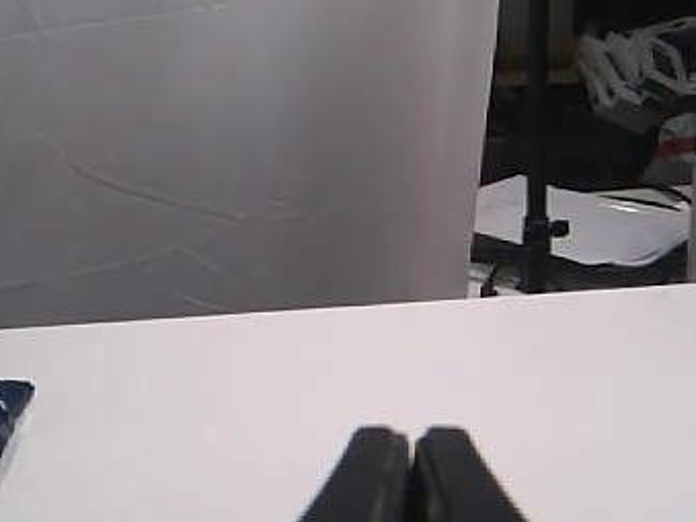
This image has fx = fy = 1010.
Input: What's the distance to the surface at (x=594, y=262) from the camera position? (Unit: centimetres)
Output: It's 108.2 centimetres away.
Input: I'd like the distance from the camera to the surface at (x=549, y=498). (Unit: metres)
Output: The depth is 0.485 metres.
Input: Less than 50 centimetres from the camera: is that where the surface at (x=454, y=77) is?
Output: no
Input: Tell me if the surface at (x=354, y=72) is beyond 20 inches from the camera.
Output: yes
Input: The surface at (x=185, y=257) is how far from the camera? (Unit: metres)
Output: I'd estimate 1.049 metres.
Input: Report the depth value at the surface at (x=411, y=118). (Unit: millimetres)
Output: The surface at (x=411, y=118) sits about 1001 millimetres away.
